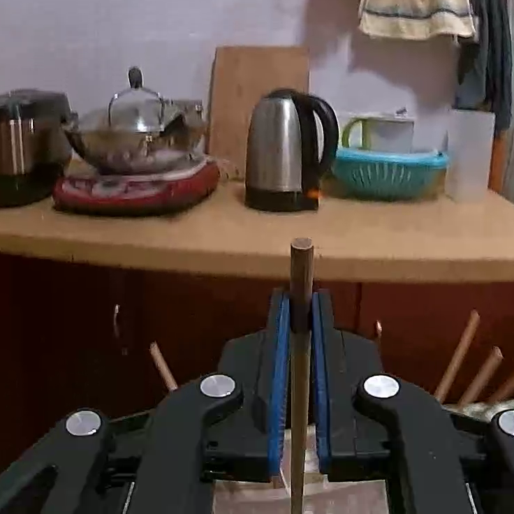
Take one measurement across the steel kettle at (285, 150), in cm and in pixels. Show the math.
Real size ≈ 17.0 cm
Edges: (247, 144), (333, 159)
Size in pixels = √((333 - 247)² + (159 - 144)²) = 87 px
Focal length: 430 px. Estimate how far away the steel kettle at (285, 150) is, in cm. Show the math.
Distance from the camera = focal length · real size / size in pixels = 430 · 17.0 / 87 = 84.0 cm
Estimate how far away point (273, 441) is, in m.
0.067
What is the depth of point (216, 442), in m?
0.068
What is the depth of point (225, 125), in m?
1.103
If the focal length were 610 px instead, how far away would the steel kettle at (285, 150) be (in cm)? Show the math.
Distance from the camera = focal length · real size / size in pixels = 610 · 17.0 / 87 = 119.2 cm
